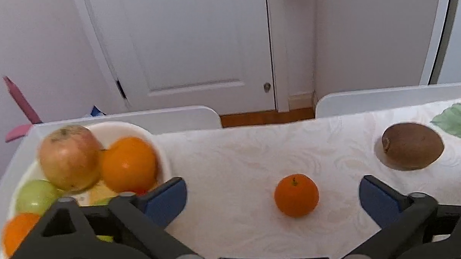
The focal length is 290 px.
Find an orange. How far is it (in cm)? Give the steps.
Location: (295, 196)
Opposite edges: (276, 205), (316, 186)
Size in pixels = √((316 - 276)² + (205 - 186)²) = 44 px
True size ≈ 3.5 cm
Distance = focal length · true size / size in pixels = 290 · 3.5 / 44 = 23.1 cm
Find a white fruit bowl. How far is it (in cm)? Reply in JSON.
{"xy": [108, 132], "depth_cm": 28.4}
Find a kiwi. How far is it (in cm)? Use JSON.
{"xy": [408, 146], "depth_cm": 24.5}
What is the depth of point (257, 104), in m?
1.420
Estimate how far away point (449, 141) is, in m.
0.279
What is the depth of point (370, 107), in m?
0.307
